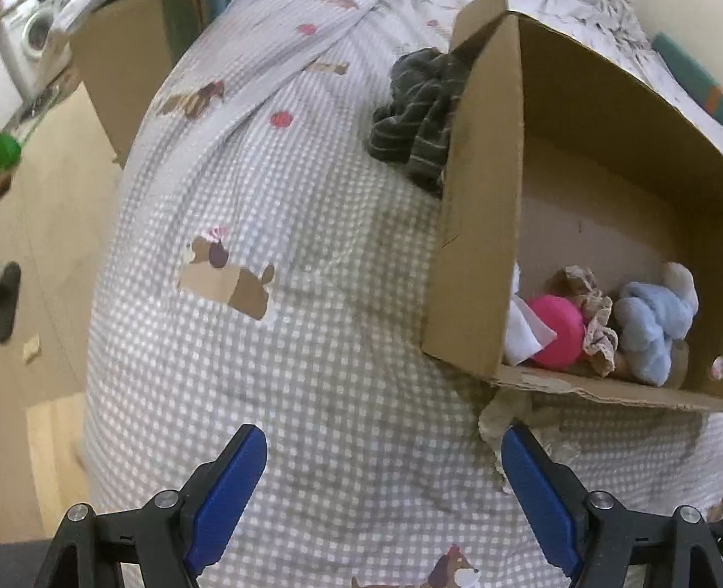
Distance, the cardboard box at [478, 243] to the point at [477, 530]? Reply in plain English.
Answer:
About 153 millimetres.
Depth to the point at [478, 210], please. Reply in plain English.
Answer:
Maybe 148 millimetres.
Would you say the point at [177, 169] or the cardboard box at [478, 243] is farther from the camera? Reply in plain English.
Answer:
The farther one is the point at [177, 169].
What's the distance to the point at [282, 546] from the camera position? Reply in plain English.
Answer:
Roughly 138 millimetres from the viewpoint.
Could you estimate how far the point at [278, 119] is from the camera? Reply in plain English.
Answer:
271 millimetres, roughly.
